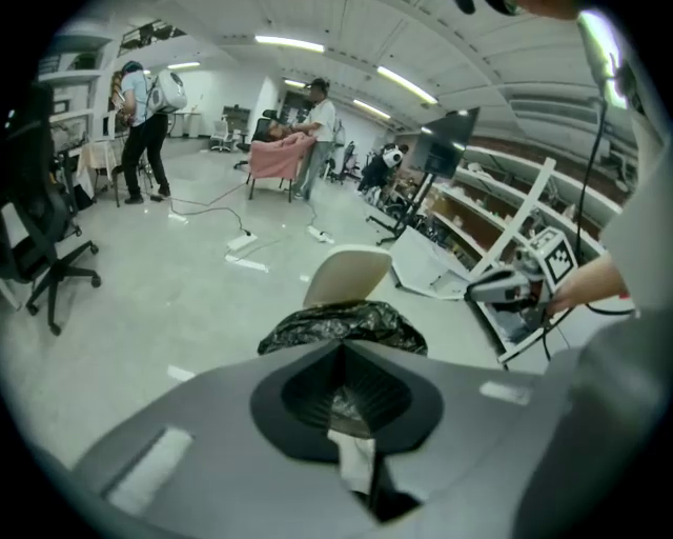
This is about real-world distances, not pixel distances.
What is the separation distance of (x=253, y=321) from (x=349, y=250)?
68.4cm

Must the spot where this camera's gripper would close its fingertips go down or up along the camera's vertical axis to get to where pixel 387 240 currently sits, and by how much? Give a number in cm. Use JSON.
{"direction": "up", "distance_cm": 34.4}

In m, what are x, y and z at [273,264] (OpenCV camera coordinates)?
(-0.445, 0.007, 1.040)

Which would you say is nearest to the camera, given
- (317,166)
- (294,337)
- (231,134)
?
(294,337)

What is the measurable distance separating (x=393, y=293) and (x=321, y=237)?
32.89 inches

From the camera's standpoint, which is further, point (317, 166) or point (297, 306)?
point (317, 166)

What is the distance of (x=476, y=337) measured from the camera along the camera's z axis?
4.121 feet

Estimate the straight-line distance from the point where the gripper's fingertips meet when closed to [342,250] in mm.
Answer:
181

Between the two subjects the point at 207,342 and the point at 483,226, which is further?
the point at 483,226

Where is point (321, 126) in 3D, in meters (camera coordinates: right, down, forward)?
(-0.212, -1.632, 1.541)

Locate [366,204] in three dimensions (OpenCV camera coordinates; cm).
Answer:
(61.5, -132.6, 341.6)

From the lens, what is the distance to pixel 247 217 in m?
1.357

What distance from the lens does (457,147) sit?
1089 millimetres

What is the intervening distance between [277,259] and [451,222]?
272.6 cm

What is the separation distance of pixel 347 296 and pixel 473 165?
3.082m

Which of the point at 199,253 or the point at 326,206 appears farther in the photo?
the point at 326,206

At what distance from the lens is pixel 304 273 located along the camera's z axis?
3.566 feet

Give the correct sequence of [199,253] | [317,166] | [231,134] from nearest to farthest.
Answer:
[199,253]
[317,166]
[231,134]

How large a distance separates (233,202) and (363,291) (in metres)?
1.772

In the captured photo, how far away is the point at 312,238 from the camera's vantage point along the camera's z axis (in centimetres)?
147.7

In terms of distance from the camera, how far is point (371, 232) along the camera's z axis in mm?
2176

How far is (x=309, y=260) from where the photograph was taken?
1.213 metres

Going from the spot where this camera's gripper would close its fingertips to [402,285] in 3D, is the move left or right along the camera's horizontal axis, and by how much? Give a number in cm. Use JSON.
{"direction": "right", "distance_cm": 57.1}

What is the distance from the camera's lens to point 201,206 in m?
1.218

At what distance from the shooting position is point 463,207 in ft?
7.528

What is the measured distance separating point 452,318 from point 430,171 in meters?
1.573

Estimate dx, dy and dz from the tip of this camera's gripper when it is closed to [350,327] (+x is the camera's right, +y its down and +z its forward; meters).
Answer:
(0.019, 0.094, 0.239)
